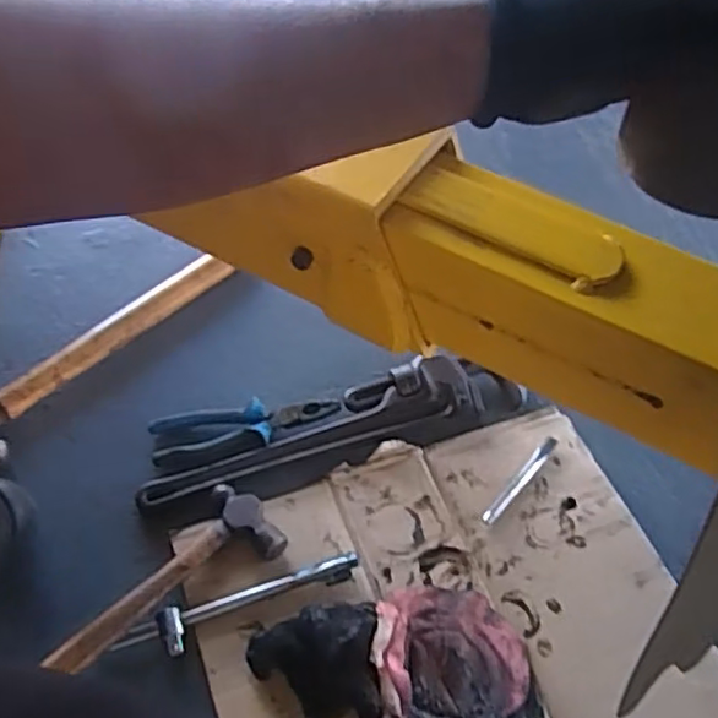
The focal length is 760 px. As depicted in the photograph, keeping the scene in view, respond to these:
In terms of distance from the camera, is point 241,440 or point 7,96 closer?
point 7,96

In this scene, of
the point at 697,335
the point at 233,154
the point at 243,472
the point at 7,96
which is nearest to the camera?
the point at 7,96

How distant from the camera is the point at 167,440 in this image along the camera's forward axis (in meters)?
0.800

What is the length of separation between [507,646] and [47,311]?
25.30 inches

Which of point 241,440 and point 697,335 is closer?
point 697,335

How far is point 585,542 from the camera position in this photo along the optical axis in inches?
29.47

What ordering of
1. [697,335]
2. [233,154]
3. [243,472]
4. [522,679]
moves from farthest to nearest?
[243,472], [522,679], [697,335], [233,154]

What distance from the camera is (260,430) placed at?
804mm

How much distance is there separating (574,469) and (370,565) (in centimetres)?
23.9

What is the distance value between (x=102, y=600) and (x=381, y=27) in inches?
23.14

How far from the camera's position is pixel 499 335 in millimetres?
434

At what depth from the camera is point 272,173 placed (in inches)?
13.91

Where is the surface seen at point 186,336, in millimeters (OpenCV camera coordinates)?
(-202, -27, 894)

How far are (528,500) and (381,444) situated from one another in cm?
16.1

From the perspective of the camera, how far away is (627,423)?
43.4 centimetres

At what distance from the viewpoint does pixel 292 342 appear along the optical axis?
891mm

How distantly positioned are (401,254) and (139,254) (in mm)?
625

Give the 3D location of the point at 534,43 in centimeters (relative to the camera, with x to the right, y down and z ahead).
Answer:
(7.6, -13.6, 32.9)

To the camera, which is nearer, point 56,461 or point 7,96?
point 7,96

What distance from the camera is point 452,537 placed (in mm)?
759

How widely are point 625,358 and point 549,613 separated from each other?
1.305ft

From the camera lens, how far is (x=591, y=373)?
41.7cm

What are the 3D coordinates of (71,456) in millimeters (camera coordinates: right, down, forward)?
(-298, 101, 787)
